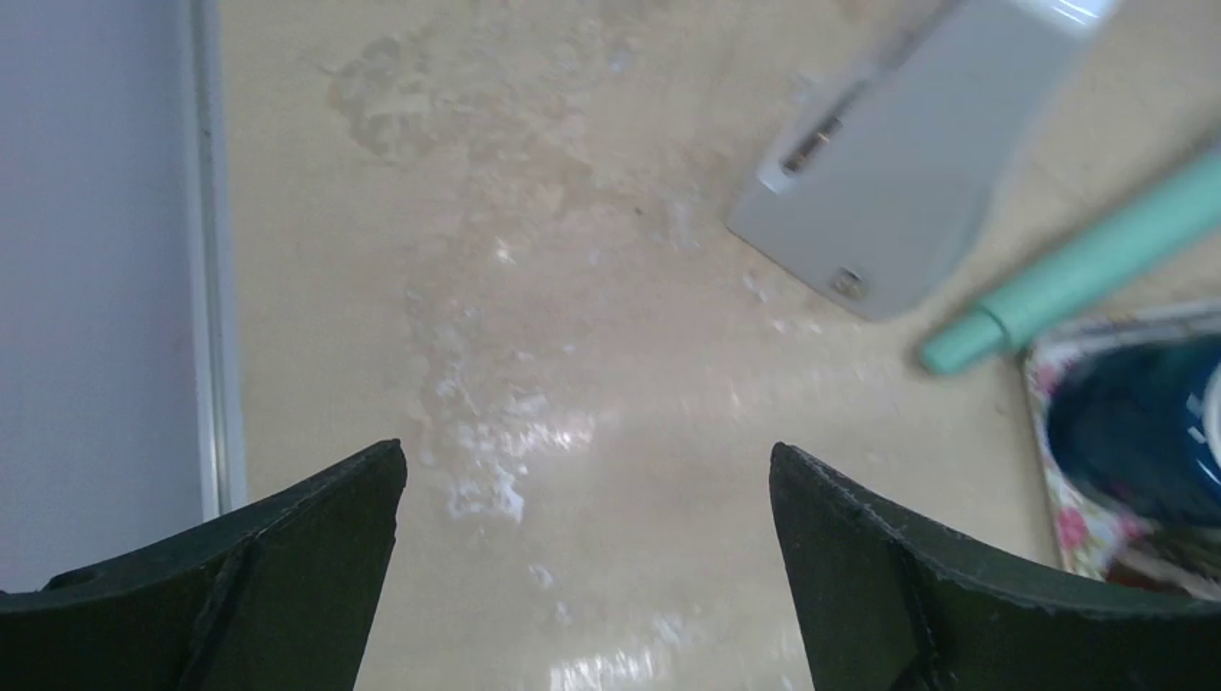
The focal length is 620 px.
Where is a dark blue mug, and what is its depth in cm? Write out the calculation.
Pixel: (1133, 425)
Edge pixels: (1133, 346), (1133, 513)
Size in pixels = 513 - 346 = 167 px
Actual size ~ 7.5 cm
Depth = focal length * actual size / size in pixels = 620 * 7.5 / 167 = 27.8 cm
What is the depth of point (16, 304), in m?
0.298
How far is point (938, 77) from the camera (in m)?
0.187
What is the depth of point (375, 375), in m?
0.346
